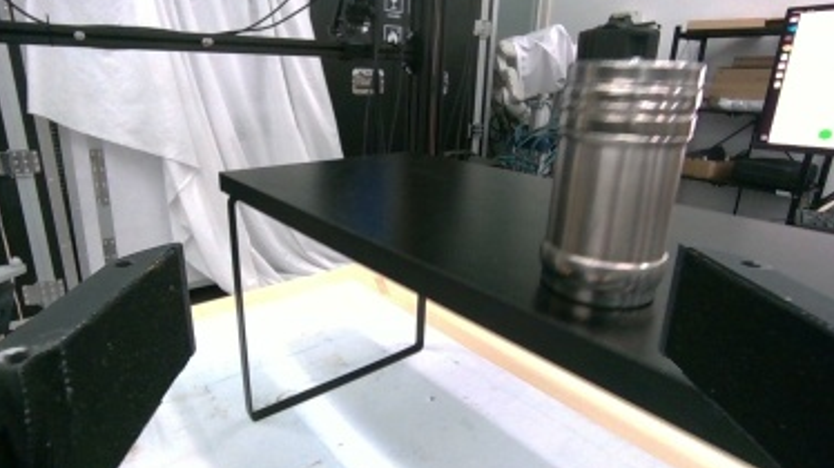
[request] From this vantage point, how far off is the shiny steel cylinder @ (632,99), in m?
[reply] 0.142 metres
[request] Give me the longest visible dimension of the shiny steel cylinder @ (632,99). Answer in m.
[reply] 0.076 metres
